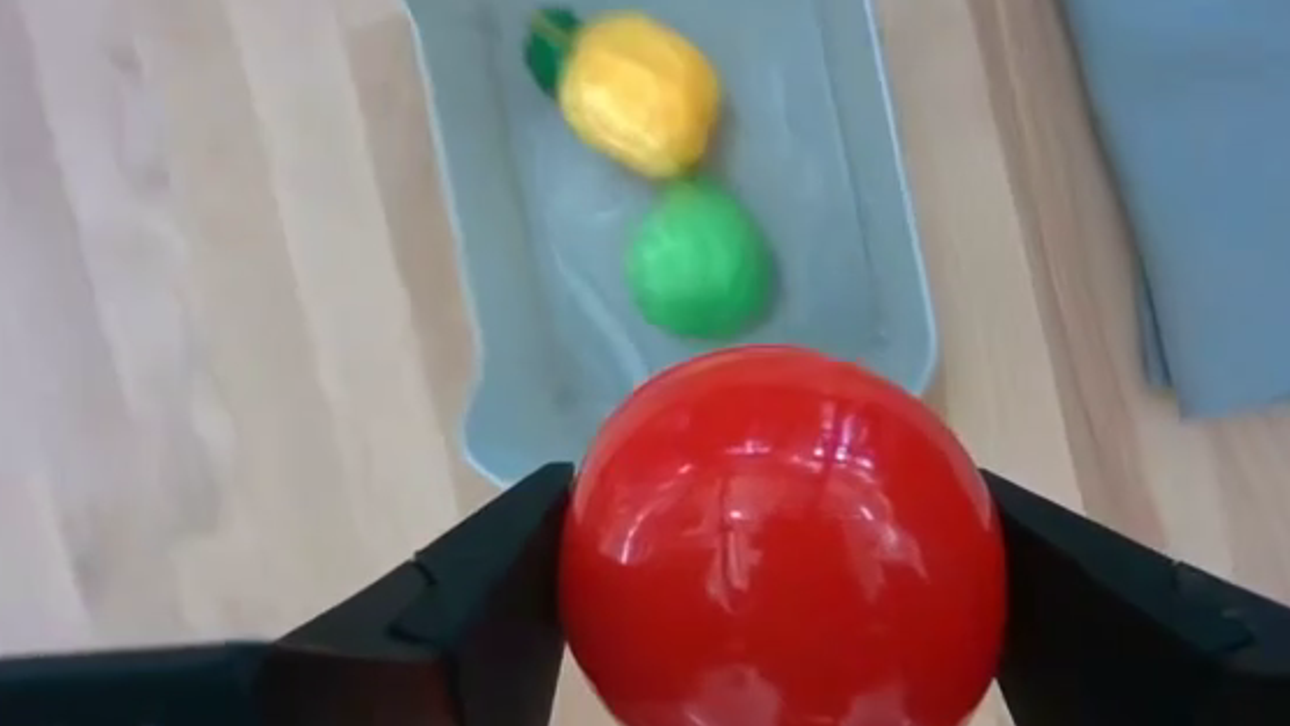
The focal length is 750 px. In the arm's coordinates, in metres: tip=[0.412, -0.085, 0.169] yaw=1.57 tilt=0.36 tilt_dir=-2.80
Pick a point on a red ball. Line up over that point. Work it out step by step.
Red ball: pixel (776, 562)
Where the gripper would land: (783, 509)
Error right in the image ≈ 0.001 m
Error up in the image ≈ 0.002 m
Image right, in the arm's axes = (cos(yaw), sin(yaw)) = (cos(1.57), sin(1.57)) = (0.001, 1.000)
Image up, in the arm's axes = (-sin(yaw), cos(yaw)) = (-1.000, 0.001)
Move = error right × image right + error up × image up = 0.001 × (0.001, 1.000) + 0.002 × (-1.000, 0.001) = (-0.002, 0.001) m
Target = tip + move = (0.412, -0.085) + (-0.002, 0.001) = (0.410, -0.084) m
Length of the move = √((-0.002)² + 0.001²) = 0.002 m
Lined up before moving (within 0.02 m)? 0.002 < 0.02, so yes
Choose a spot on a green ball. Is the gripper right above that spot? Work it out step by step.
Green ball: pixel (697, 260)
Where the gripper would land: (783, 509)
Error right in the image ≈ -0.031 m
Error up in the image ≈ 0.056 m
Image right, in the arm's axes = (cos(yaw), sin(yaw)) = (cos(1.57), sin(1.57)) = (0.001, 1.000)
Image up, in the arm's axes = (-sin(yaw), cos(yaw)) = (-1.000, 0.001)
Move = error right × image right + error up × image up = -0.031 × (0.001, 1.000) + 0.056 × (-1.000, 0.001) = (-0.056, -0.031) m
Target = tip + move = (0.412, -0.085) + (-0.056, -0.031) = (0.356, -0.116) m
Length of the move = √((-0.056)² + (-0.031)²) = 0.064 m
Lined up (within 0.02 m)? 0.064 ≥ 0.02, so no
